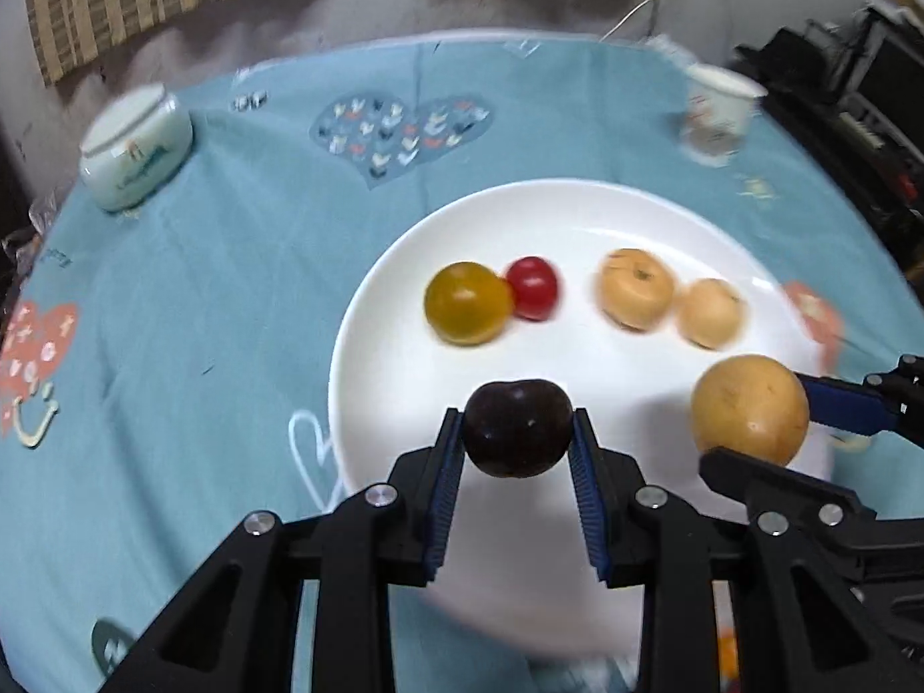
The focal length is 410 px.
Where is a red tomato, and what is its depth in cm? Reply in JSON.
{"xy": [534, 280], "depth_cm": 20.3}
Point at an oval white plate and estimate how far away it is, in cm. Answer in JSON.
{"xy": [515, 575], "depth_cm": 14.3}
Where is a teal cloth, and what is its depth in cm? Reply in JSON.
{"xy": [211, 296], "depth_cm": 21.0}
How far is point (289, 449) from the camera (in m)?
0.169
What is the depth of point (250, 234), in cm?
23.9
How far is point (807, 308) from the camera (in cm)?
23.6
